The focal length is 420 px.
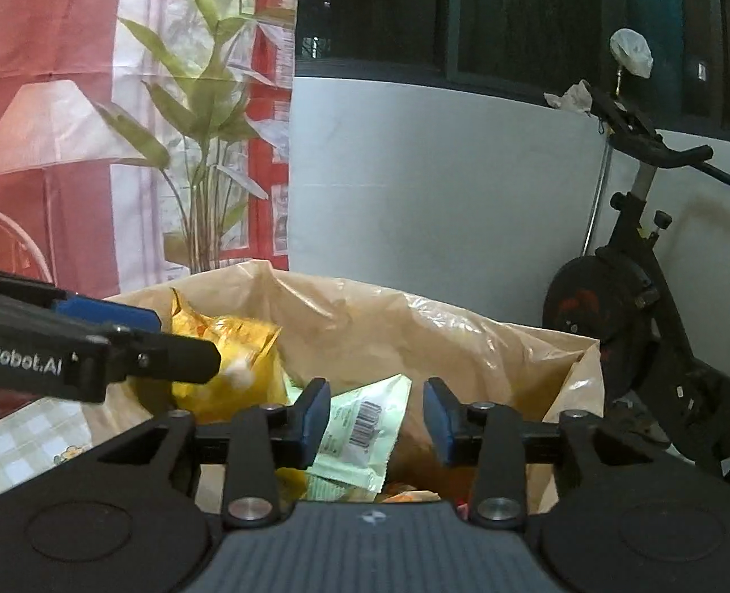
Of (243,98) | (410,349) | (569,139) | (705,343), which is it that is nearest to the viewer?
(410,349)

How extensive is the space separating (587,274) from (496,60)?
79.0cm

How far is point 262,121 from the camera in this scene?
73.7 centimetres

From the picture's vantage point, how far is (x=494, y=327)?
0.910 ft

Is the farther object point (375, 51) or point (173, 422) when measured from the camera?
point (375, 51)

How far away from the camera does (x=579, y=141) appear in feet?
4.236

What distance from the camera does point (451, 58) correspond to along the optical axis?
1195 millimetres

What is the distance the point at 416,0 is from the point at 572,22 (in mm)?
654

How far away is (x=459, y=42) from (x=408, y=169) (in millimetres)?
511

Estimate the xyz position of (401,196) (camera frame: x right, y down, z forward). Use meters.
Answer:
(0.104, -0.289, 1.199)

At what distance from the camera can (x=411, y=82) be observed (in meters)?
1.134

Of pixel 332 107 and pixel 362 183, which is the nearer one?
pixel 332 107

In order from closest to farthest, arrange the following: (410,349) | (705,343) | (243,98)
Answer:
1. (410,349)
2. (243,98)
3. (705,343)

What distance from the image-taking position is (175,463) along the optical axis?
0.069m

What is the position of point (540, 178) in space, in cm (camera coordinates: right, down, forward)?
(58.8, -39.4, 129.8)

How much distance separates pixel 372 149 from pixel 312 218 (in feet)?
0.830

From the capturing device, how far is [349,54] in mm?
1158

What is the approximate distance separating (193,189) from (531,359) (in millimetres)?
610

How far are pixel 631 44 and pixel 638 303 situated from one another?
97.7cm

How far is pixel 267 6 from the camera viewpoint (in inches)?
25.38

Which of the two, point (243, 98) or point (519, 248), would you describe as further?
point (519, 248)

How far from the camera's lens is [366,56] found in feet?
3.860

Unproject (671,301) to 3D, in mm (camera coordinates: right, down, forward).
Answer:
(807, 19, 903)
